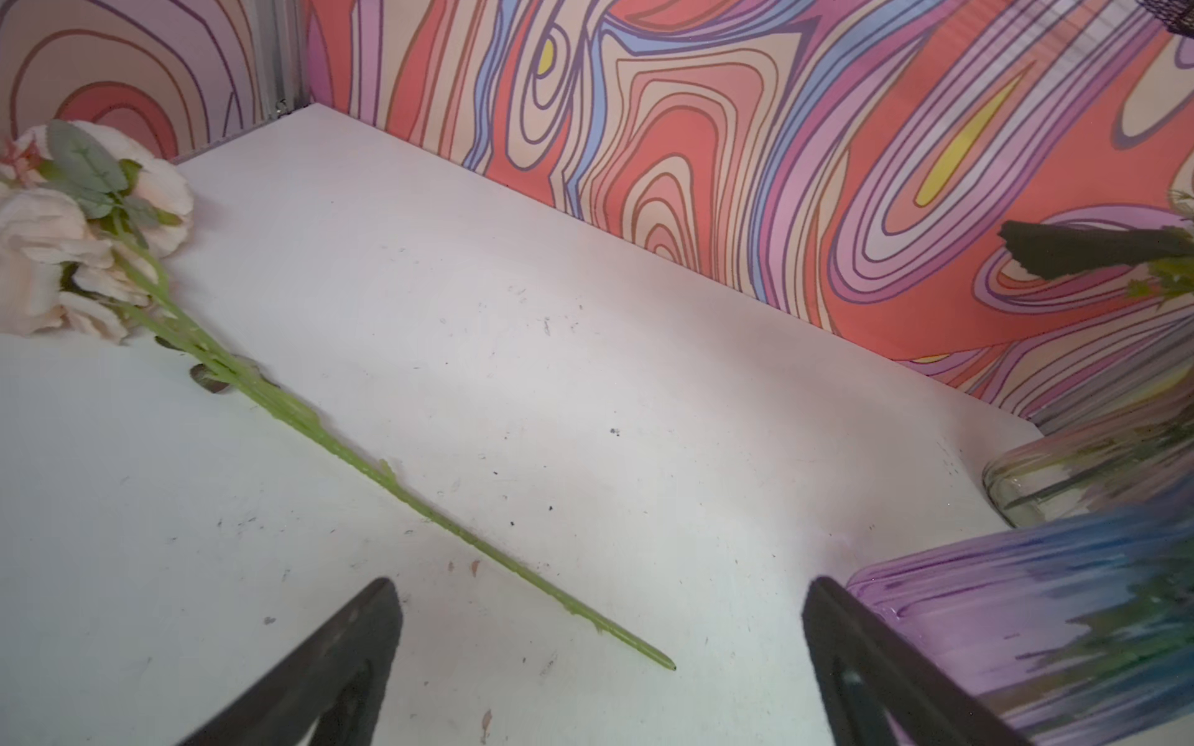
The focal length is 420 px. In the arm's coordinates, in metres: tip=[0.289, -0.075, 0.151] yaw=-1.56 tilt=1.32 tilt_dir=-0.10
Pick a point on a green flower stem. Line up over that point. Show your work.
Green flower stem: at (176, 327)
Where the gripper would land: (468, 731)
Error right in the image ~ -0.199 m
Error up in the image ~ 0.155 m
Image right, in the arm's axes = (cos(yaw), sin(yaw)) = (cos(-1.56), sin(-1.56)) = (0.011, -1.000)
Image up, in the arm's axes = (-sin(yaw), cos(yaw)) = (1.000, 0.011)
Move = error right * image right + error up * image up = -0.199 * (0.011, -1.000) + 0.155 * (1.000, 0.011) = (0.153, 0.201) m
Goal = tip + move = (0.289, -0.075) + (0.153, 0.201) = (0.442, 0.126) m
Distance to move = sqrt(0.153**2 + 0.201**2) = 0.253 m
Lined up before the move (within 0.02 m)? 0.253 >= 0.02, so no
